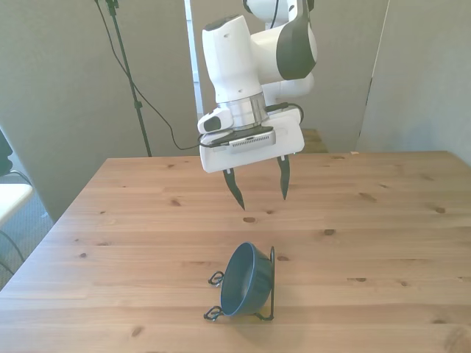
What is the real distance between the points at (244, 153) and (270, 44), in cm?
19.6
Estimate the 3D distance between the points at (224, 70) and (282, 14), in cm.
27.8
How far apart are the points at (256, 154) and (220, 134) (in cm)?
7.9
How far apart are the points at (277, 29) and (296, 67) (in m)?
0.075
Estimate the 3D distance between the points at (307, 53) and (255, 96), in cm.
11.8
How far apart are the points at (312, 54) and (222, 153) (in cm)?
23.4
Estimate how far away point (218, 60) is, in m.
0.465
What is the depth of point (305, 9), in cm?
53.9
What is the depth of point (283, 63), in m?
0.504
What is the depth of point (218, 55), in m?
0.463
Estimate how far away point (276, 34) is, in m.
0.502
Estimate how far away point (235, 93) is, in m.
0.482
